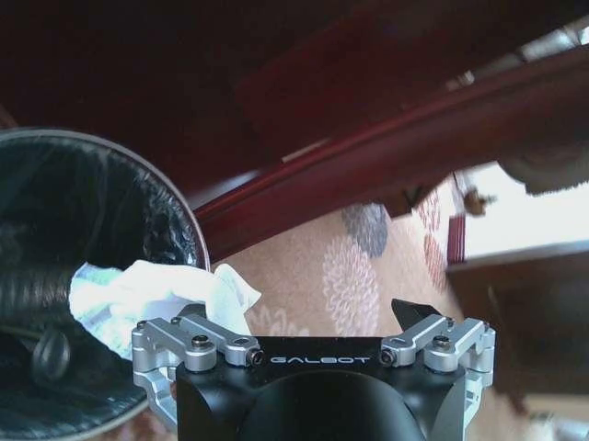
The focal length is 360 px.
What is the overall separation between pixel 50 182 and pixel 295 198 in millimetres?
234

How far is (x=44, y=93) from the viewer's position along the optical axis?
1.499ft

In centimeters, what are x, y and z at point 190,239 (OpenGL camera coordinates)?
(-9.9, -1.6, -35.5)

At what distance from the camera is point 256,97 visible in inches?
28.80

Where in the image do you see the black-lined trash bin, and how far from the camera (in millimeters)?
(92,201), 359 millimeters

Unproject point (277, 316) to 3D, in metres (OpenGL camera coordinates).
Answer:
(-0.029, -0.202, -0.772)

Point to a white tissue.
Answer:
(156,296)

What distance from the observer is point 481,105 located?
27.2 cm

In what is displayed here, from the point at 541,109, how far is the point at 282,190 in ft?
0.774

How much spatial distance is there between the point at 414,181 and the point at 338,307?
2.254 feet

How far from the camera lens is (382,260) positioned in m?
1.269

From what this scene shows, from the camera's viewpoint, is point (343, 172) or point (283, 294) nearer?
point (343, 172)

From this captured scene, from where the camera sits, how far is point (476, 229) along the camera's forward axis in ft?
6.638

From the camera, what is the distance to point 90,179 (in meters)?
0.332

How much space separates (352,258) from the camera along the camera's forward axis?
1.097m

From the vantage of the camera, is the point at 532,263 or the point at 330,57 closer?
the point at 330,57

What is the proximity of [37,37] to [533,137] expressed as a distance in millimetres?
579

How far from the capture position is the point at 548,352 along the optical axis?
1753 mm

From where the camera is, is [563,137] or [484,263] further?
[484,263]
